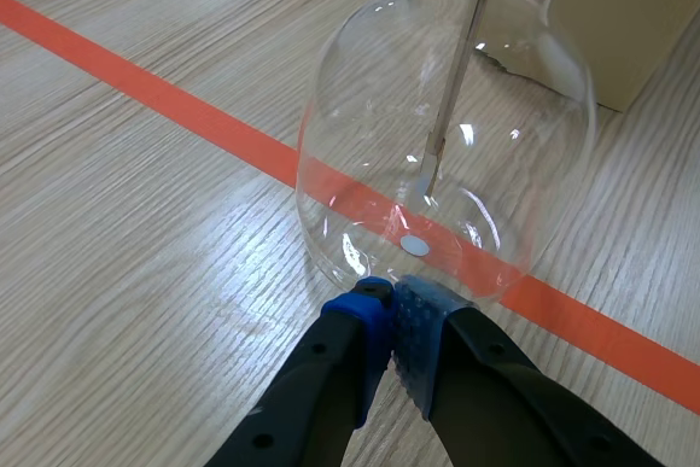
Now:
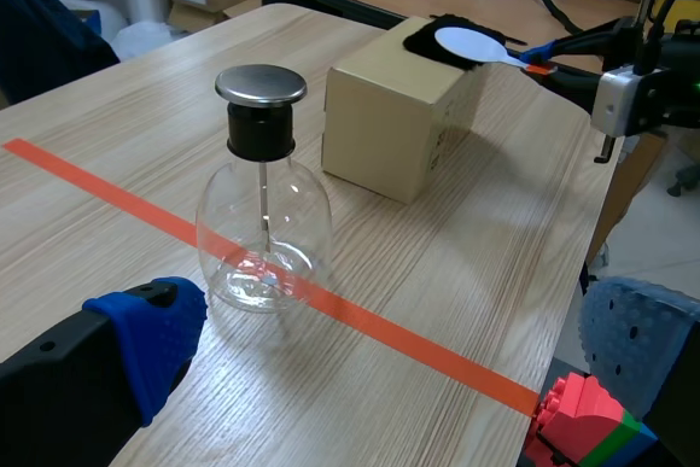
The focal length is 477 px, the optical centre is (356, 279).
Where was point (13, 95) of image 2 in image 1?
out of view
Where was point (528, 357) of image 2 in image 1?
out of view
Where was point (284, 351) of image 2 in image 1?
hidden
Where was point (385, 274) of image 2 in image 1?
[615, 241]
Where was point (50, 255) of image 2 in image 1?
[21, 184]
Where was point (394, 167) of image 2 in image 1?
[621, 41]
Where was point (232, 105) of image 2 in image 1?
out of view
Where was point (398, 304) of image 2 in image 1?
[654, 303]
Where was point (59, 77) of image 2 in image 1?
out of view
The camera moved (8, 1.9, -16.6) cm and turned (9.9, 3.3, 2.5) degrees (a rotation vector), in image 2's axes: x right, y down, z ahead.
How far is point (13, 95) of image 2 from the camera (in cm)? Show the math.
In image 1: out of view, so can't triangulate
Estimated depth ≈ 53.4 cm
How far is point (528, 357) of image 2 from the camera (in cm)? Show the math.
In image 1: out of view, so can't triangulate
Estimated depth ≈ 33.6 cm
